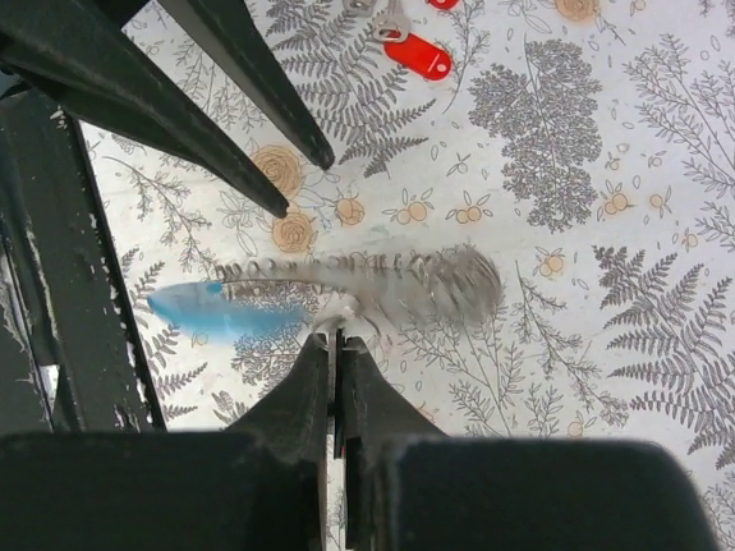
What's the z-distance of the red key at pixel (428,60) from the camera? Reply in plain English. It's about 0.333m away.
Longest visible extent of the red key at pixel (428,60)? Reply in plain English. 0.042m.
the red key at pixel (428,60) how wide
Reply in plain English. About 0.022m, judging by the image.
